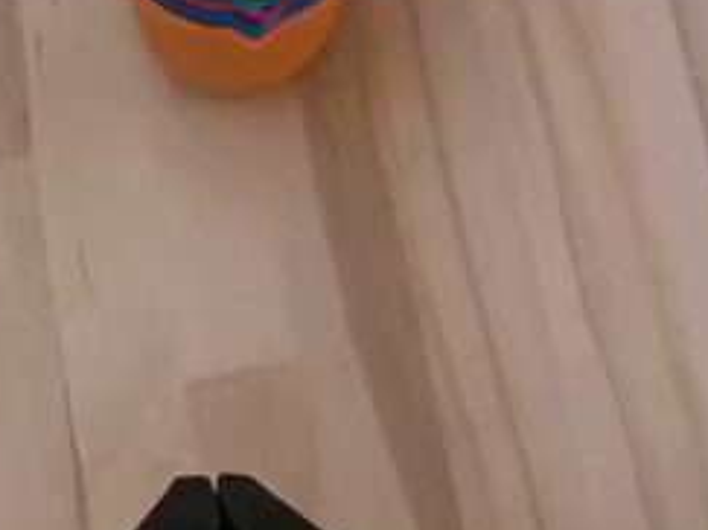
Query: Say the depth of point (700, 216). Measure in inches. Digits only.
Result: 15.4
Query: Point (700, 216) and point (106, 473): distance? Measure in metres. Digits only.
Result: 0.245
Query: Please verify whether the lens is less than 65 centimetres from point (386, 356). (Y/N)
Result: Y
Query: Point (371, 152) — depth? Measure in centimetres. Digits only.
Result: 38.8
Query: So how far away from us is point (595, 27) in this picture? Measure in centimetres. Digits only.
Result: 40.4
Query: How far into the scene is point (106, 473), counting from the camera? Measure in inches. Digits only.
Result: 13.9
